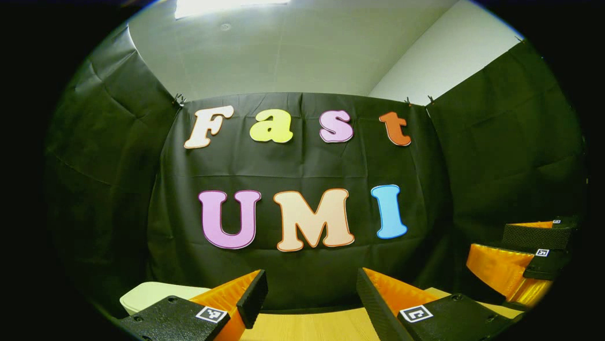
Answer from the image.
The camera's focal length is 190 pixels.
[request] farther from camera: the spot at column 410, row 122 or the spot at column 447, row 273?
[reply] spot at column 410, row 122
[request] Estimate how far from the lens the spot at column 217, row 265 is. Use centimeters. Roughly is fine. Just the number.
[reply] 65
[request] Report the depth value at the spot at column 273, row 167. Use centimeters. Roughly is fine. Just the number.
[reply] 83
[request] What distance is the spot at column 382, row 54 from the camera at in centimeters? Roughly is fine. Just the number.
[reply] 146
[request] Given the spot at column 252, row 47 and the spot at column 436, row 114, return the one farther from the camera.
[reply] spot at column 252, row 47
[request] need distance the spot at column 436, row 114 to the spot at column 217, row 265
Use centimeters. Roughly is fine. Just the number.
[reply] 154
